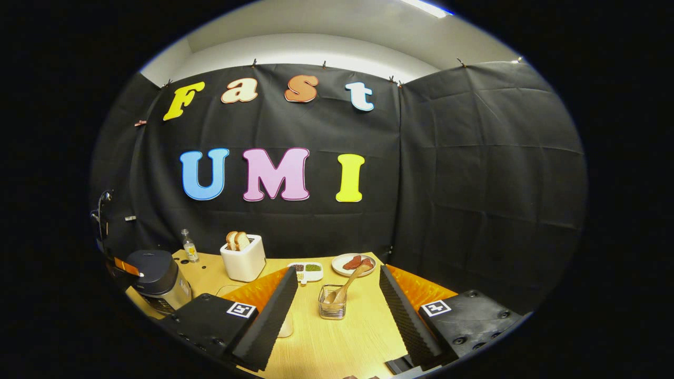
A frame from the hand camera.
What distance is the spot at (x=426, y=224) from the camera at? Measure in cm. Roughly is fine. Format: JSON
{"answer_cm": 89}

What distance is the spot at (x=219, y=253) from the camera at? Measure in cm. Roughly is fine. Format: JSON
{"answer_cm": 73}

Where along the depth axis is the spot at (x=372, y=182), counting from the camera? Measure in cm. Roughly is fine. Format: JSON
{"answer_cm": 103}

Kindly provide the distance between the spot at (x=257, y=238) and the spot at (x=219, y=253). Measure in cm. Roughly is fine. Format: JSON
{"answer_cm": 37}

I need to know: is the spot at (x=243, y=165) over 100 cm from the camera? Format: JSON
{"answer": false}

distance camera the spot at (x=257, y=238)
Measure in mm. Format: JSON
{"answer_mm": 654}

